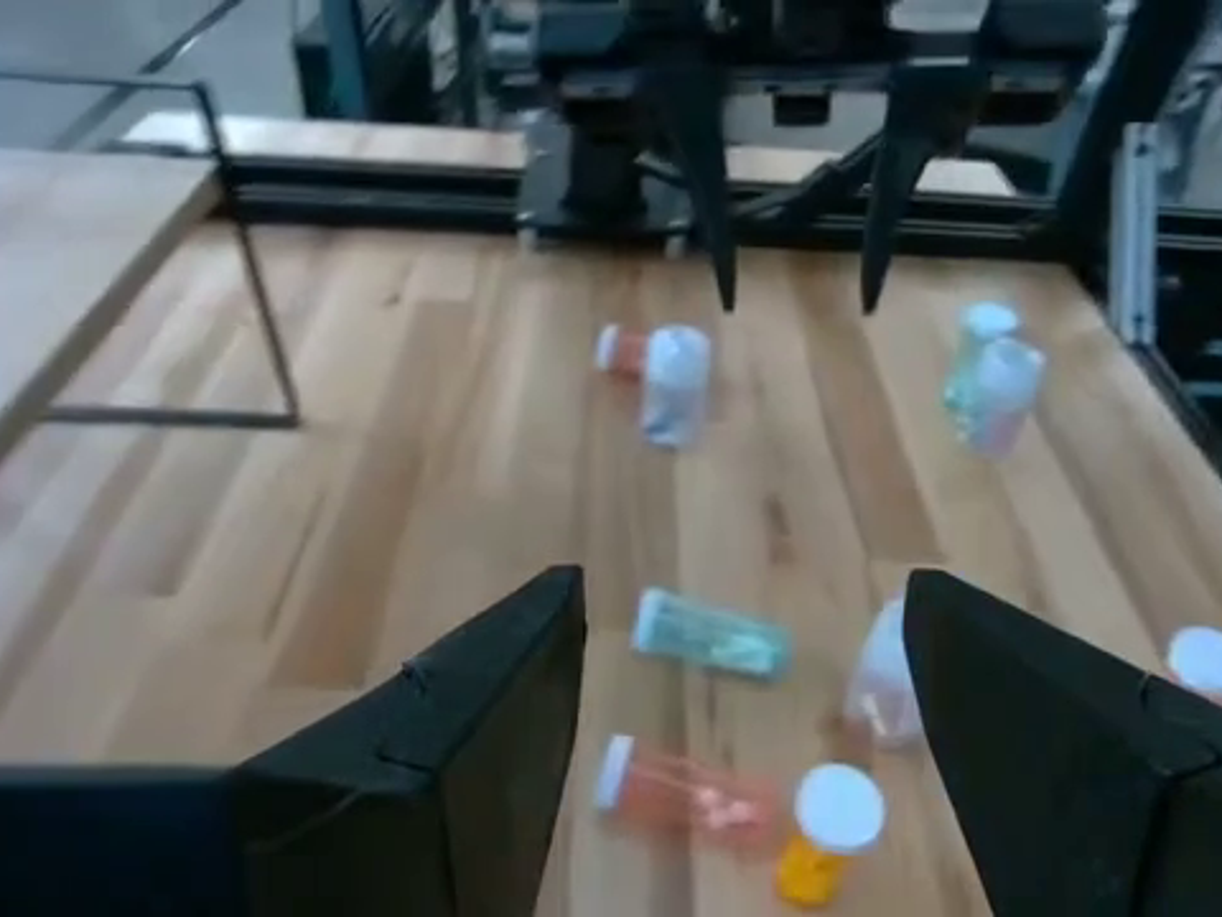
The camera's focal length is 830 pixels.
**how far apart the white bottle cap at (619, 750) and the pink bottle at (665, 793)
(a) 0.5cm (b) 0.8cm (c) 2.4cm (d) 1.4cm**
c

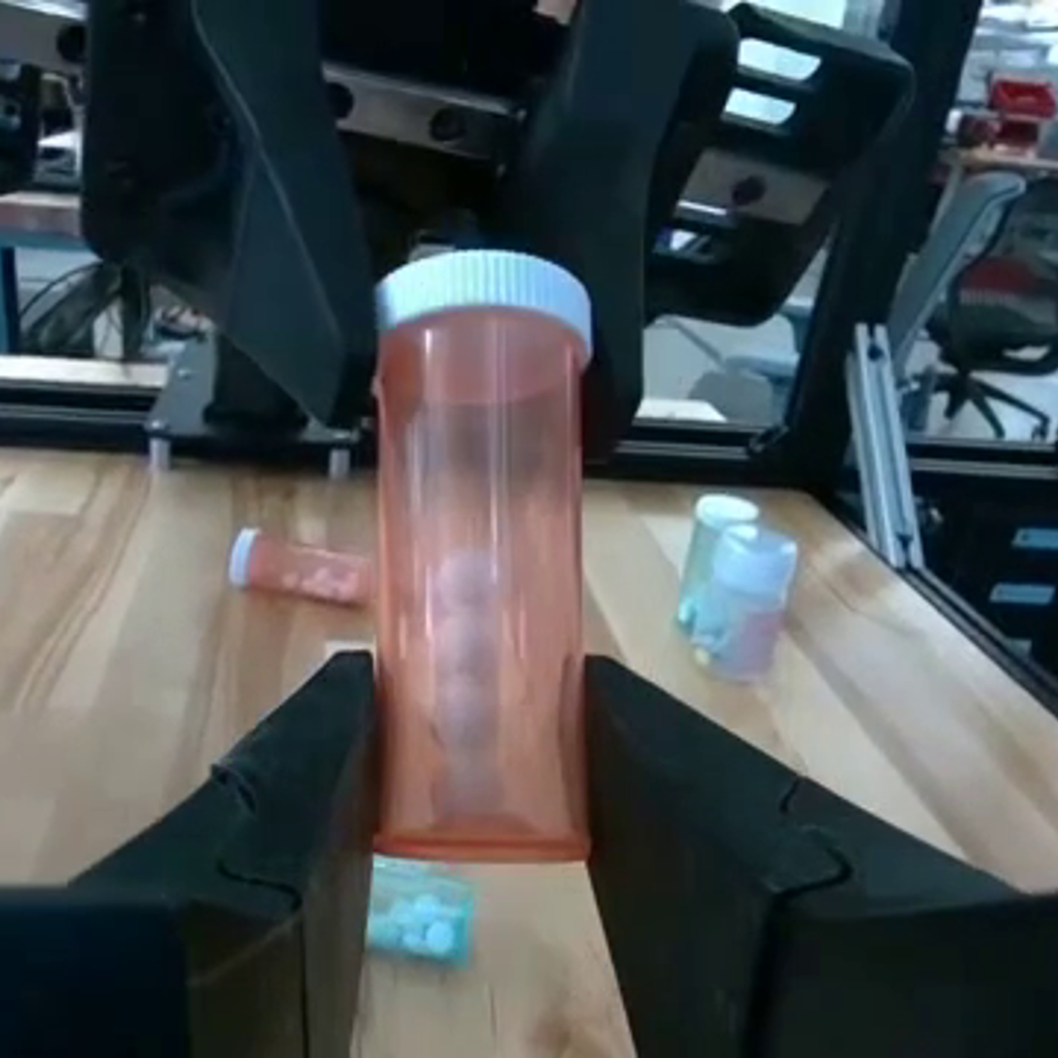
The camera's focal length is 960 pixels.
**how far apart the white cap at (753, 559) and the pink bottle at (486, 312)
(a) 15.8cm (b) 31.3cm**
b

